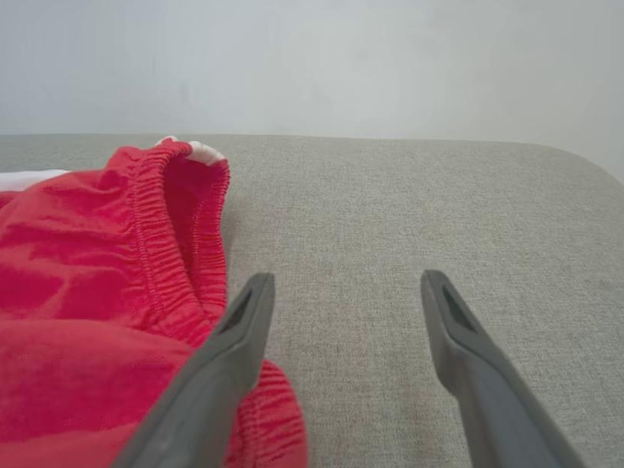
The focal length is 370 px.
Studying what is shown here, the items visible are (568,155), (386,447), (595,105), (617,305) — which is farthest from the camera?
(595,105)

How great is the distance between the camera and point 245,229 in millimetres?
240

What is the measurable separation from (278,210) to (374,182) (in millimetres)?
84

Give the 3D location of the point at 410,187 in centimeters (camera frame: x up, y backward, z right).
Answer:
(3.6, -28.9, 7.8)

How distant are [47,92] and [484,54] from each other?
58.9cm

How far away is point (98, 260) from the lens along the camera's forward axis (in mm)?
177

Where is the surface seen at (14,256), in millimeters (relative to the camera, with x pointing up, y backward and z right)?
(-10, -178, -130)

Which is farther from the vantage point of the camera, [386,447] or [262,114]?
[262,114]

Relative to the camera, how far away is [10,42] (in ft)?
1.73

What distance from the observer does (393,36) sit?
1.595ft

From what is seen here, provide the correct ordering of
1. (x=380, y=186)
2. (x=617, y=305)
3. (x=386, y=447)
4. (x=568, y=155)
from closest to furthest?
1. (x=386, y=447)
2. (x=617, y=305)
3. (x=380, y=186)
4. (x=568, y=155)

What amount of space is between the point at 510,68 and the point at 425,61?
11.7 cm

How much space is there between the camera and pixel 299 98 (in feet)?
1.76

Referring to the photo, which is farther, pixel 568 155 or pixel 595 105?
pixel 595 105

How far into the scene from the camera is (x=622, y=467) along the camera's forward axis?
0.390 ft

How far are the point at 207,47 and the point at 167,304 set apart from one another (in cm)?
44.6

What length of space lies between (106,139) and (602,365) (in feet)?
1.38

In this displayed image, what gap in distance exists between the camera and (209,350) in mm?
83

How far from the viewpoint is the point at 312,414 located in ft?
0.47

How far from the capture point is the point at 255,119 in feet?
1.83

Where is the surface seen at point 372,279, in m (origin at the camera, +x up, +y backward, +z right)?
(-0.025, -0.201, 0.034)

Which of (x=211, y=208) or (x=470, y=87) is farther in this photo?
(x=470, y=87)

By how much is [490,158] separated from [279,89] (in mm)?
306
